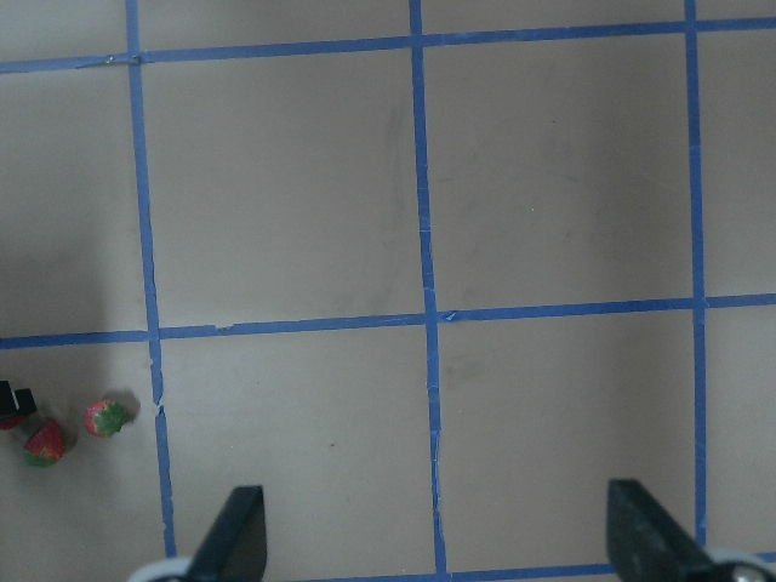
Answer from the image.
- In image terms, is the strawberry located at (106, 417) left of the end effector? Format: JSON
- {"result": true}
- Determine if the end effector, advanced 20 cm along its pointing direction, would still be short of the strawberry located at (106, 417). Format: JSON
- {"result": true}
